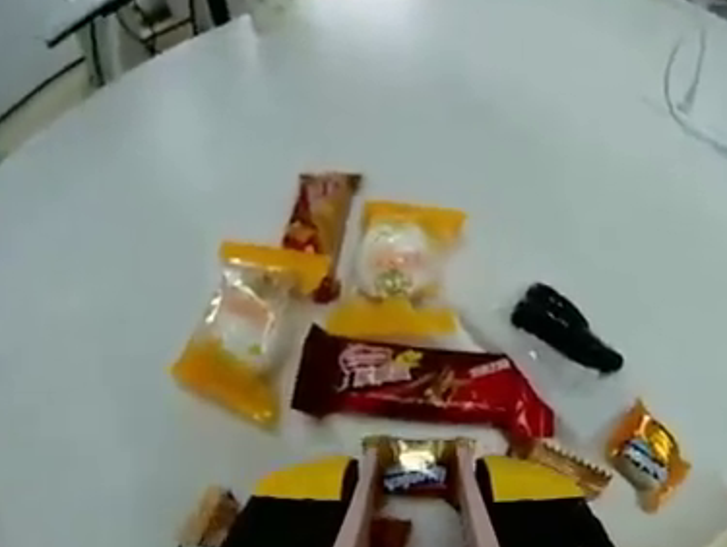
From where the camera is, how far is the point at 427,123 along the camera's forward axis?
0.831 feet

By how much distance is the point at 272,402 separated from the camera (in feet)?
0.497

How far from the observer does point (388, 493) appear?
12.8 cm

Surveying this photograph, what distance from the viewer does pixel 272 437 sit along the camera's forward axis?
0.490 ft

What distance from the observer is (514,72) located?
28.8cm

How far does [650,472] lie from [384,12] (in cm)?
47.4

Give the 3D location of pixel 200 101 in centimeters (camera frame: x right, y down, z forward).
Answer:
(-14.5, -14.6, 31.5)

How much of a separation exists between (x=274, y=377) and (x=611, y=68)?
14.60 inches

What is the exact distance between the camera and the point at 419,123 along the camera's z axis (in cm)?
25.4

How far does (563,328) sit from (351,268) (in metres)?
0.091

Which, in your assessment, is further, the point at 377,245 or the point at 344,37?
the point at 344,37

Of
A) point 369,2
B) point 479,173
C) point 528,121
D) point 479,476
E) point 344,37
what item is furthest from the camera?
point 369,2

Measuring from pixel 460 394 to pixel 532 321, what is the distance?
0.144ft

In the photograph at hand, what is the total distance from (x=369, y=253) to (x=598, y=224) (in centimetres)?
12.1

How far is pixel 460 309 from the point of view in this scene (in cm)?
17.0

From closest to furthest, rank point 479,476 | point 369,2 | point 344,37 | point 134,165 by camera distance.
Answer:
point 479,476, point 134,165, point 344,37, point 369,2

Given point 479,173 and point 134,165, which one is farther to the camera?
point 134,165

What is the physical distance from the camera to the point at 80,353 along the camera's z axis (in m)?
0.182

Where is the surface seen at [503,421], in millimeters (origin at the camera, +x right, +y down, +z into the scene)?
(48, 53, 133)

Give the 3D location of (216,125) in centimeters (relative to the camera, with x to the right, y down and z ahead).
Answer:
(-11.5, -11.2, 28.6)

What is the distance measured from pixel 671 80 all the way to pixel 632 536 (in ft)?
1.281

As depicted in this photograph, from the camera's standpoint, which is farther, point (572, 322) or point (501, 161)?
point (501, 161)

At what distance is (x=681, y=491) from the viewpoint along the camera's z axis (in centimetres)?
10.8
